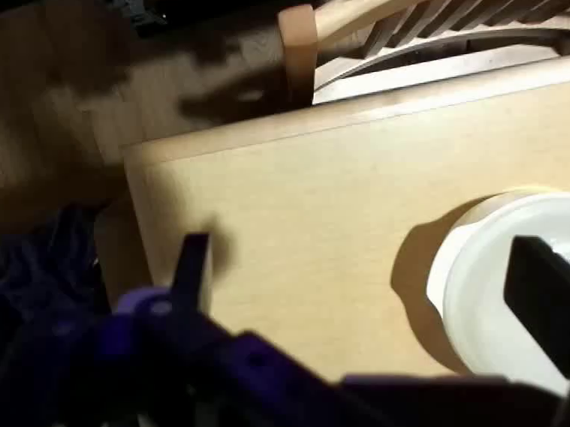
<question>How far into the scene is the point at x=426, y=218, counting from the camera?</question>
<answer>Its depth is about 617 mm.</answer>
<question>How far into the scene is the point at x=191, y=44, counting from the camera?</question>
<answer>Its depth is about 1296 mm.</answer>
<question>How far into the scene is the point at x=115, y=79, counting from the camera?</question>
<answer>Its depth is about 1311 mm.</answer>
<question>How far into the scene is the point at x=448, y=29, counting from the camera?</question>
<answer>Its depth is about 776 mm.</answer>
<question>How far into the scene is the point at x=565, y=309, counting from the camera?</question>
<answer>Its depth is about 134 mm.</answer>
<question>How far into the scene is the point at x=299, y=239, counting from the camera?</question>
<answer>Its depth is about 618 mm.</answer>
